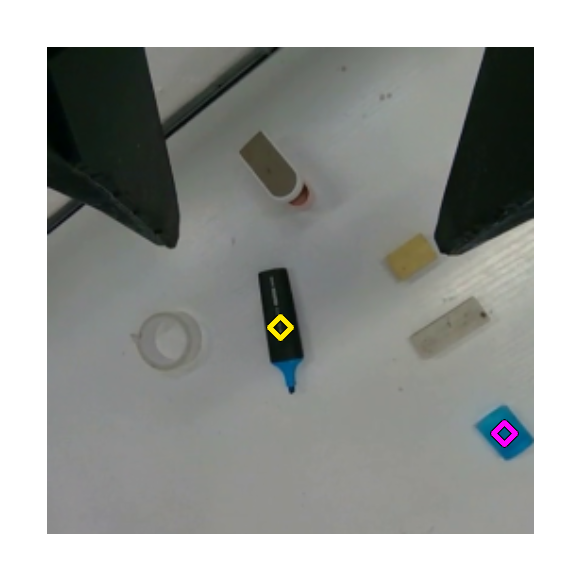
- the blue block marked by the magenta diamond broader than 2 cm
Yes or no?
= yes
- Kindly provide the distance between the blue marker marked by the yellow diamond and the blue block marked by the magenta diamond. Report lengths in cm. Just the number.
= 18.1
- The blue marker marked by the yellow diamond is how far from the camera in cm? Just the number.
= 37.8
